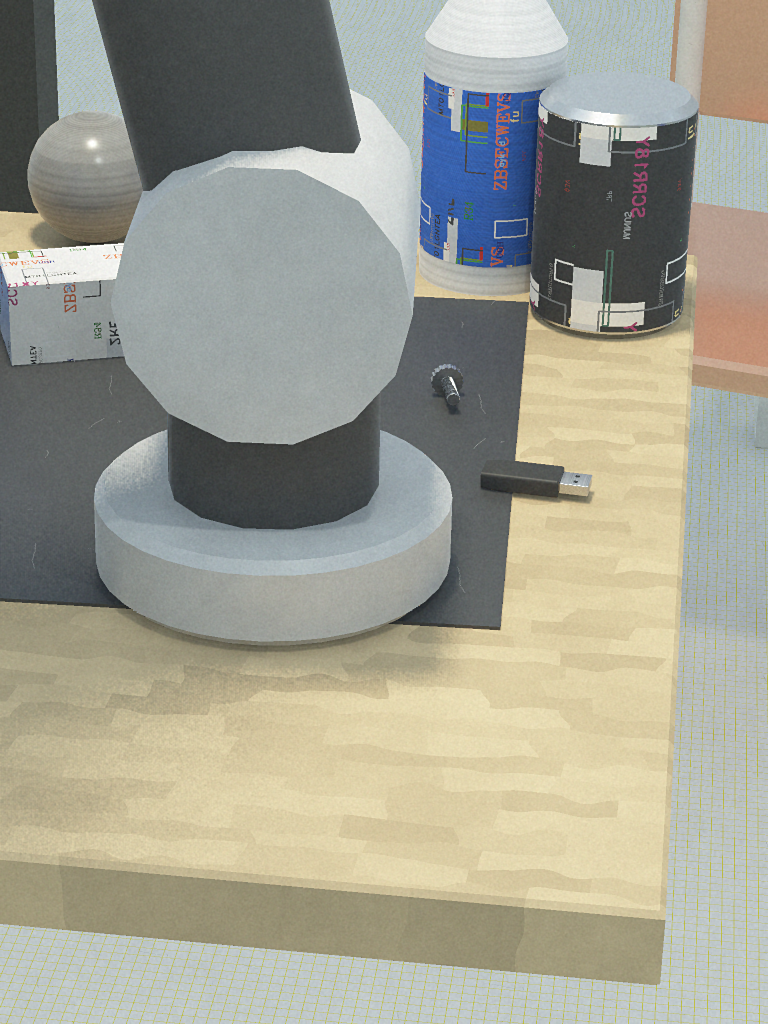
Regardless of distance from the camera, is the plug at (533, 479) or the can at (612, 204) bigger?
Out of the plug at (533, 479) and the can at (612, 204), the one that is bigger in person is the can.
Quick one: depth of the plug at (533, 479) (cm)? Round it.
The plug at (533, 479) has a depth from the camera of 104 cm.
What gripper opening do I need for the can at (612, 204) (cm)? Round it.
The physical width of the can at (612, 204) comes out to 7 cm.
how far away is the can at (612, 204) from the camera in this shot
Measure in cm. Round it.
In this image, the depth of the can at (612, 204) is roughly 116 cm.
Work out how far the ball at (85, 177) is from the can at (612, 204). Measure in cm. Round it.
The ball at (85, 177) and the can at (612, 204) sit about 27 cm from each other.
